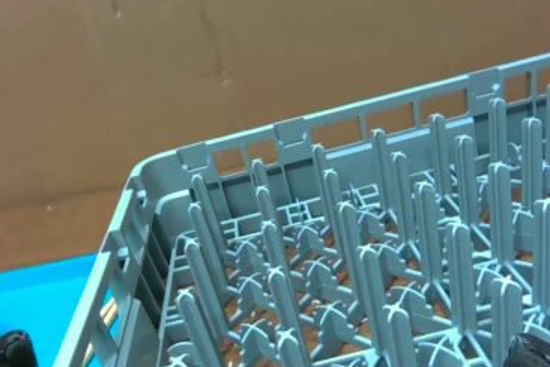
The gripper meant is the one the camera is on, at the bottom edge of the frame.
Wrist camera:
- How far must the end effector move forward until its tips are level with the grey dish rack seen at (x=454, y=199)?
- 31.7 cm.
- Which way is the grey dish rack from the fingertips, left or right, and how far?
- For the grey dish rack: 16.4 cm right.
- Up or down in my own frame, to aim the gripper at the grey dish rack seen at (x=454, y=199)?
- Move down.
